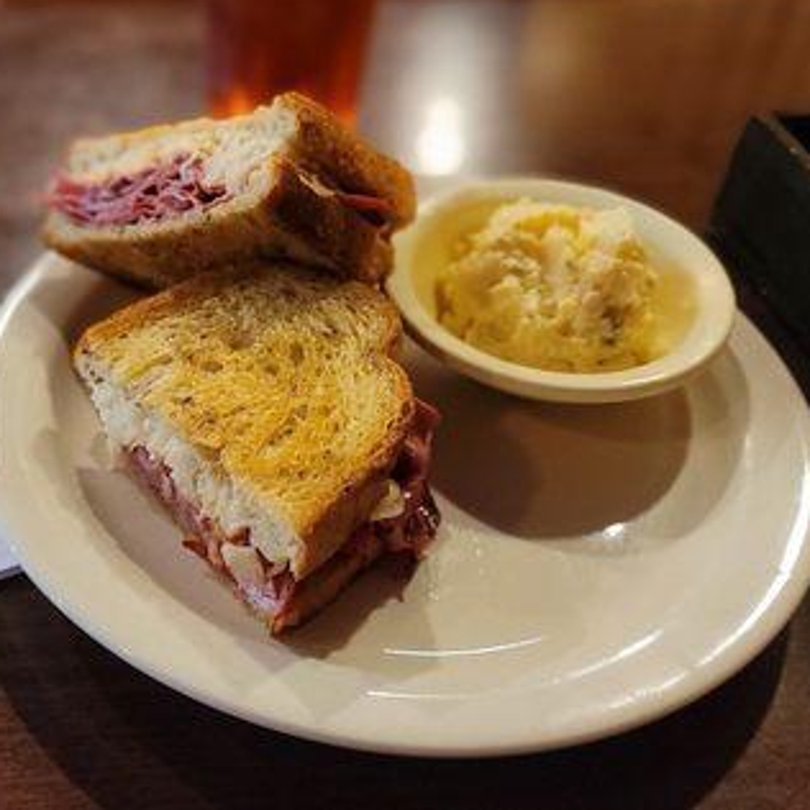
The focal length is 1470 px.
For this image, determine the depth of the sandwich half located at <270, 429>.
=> Approximately 41.8 centimeters.
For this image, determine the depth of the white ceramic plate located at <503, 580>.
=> Approximately 42.4 centimeters.
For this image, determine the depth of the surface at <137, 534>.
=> Approximately 42.9 centimeters.
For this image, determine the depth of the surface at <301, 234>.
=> Approximately 45.5 centimeters.
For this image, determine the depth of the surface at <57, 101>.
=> Approximately 66.4 centimeters.
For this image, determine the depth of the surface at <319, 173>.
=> Approximately 45.7 centimeters.
